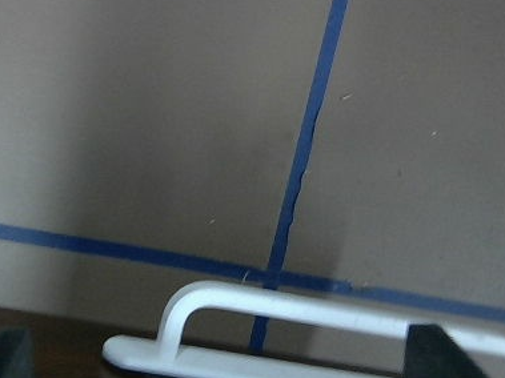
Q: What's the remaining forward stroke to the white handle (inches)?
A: Looks like 3.0in.
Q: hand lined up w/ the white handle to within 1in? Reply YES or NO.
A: NO
